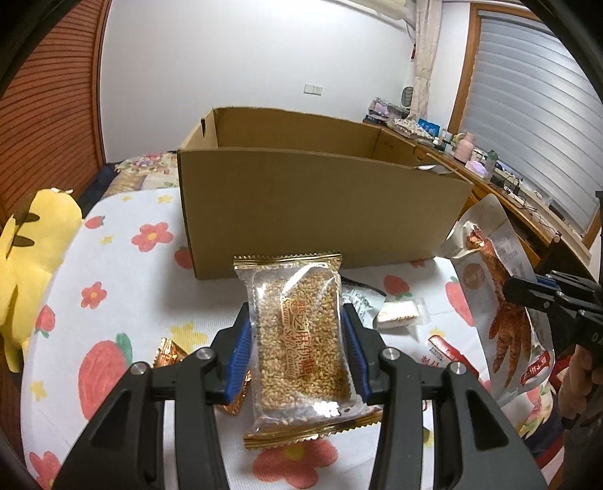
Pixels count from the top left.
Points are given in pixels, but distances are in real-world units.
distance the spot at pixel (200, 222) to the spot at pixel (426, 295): 9.6 inches
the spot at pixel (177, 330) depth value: 6.2 inches
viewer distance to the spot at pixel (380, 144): 14.9 inches
